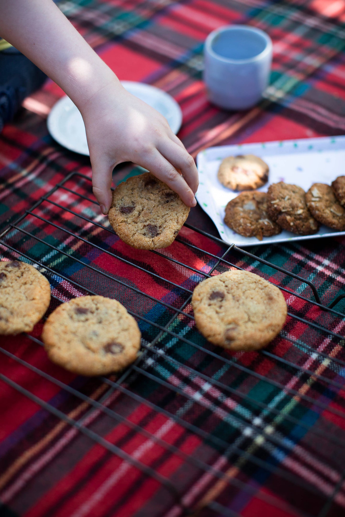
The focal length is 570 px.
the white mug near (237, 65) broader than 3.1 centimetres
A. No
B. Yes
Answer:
B.
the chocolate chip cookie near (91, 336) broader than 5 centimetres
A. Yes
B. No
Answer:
A.
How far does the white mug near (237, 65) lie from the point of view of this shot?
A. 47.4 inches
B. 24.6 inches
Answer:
B.
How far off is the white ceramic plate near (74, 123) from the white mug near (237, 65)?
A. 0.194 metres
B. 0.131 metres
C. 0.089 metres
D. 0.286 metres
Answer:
A.
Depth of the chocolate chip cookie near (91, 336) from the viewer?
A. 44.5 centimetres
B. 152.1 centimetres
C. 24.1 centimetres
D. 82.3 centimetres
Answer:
A.
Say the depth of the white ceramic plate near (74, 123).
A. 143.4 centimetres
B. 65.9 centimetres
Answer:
B.
